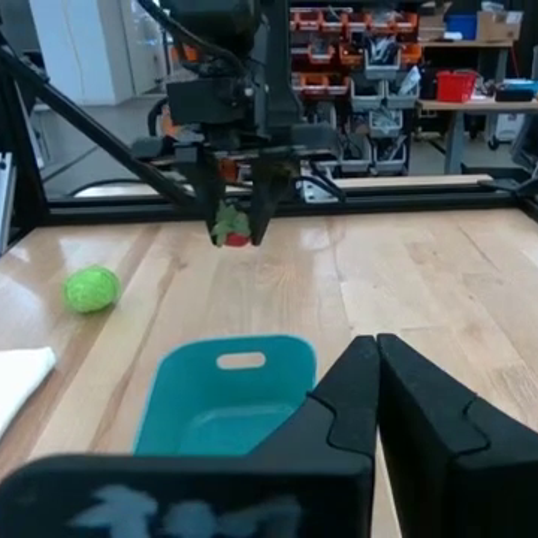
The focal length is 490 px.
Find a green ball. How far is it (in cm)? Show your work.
Location: (93, 286)
Opposite edges: (86, 268), (96, 310)
Apparent size = √((96 - 86)² + (310 - 268)²) = 43 px
Real size ≈ 4.4 cm
Depth = focal length · real size / apparent size = 490 · 4.4 / 43 = 50.1 cm
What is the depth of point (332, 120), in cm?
222.1
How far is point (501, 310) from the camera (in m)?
0.490
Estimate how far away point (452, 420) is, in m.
0.066
